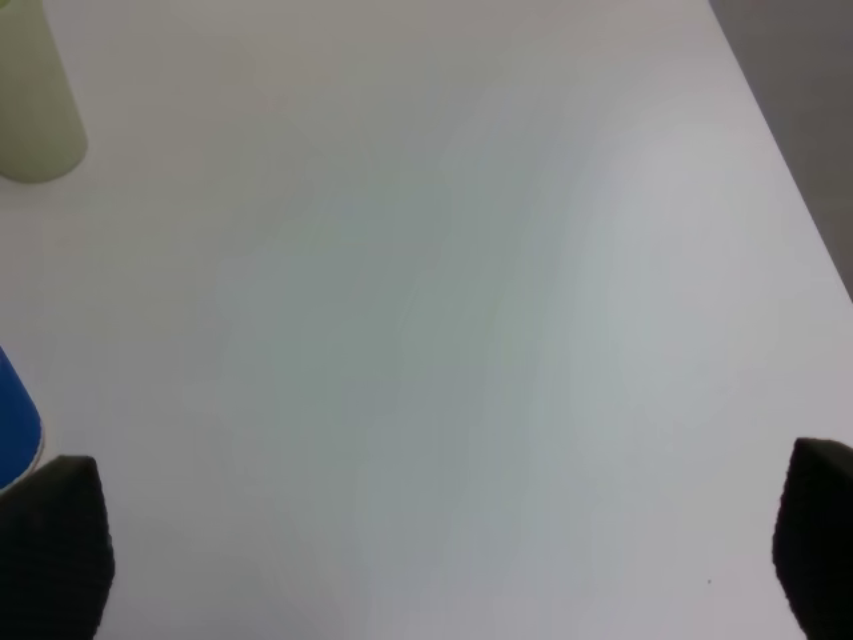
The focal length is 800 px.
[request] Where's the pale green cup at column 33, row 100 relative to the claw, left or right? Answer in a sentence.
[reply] With the gripper as reference, the pale green cup at column 33, row 100 sits to the left.
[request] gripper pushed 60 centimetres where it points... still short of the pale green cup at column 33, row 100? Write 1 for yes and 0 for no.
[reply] 0
